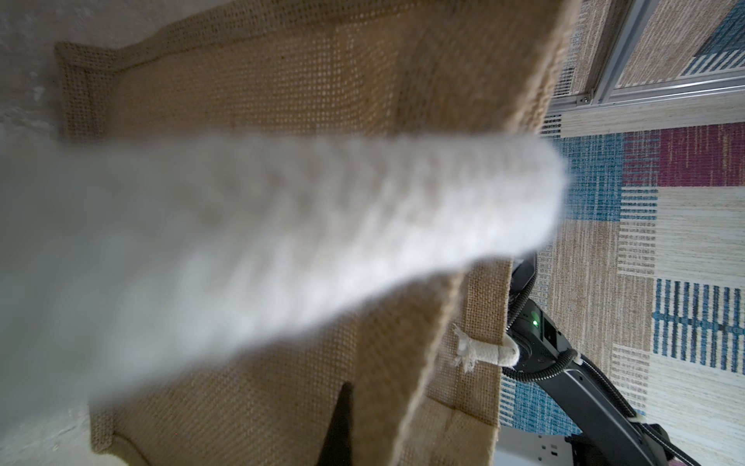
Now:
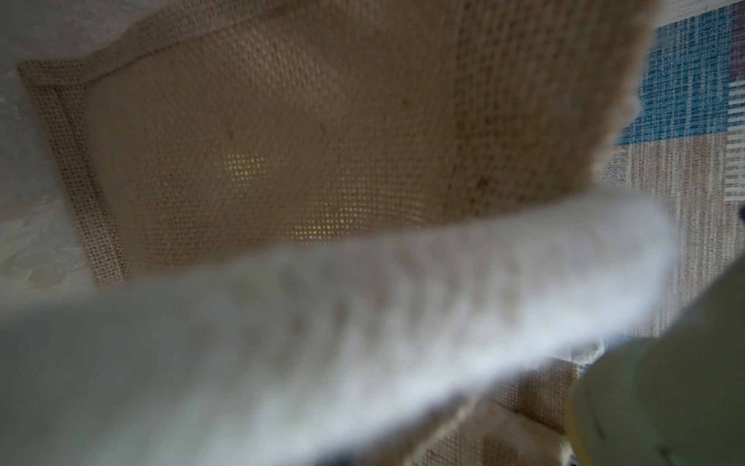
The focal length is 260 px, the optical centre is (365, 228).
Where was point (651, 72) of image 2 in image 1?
[571, 164]
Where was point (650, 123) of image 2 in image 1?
[571, 205]
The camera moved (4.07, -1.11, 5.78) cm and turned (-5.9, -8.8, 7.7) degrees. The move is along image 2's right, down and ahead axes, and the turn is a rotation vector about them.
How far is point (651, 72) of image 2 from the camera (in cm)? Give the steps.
Match in image 1: (571, 164)
Lens distortion: small, but non-square pixels can throw off triangulation
Estimated depth ~ 55.9 cm
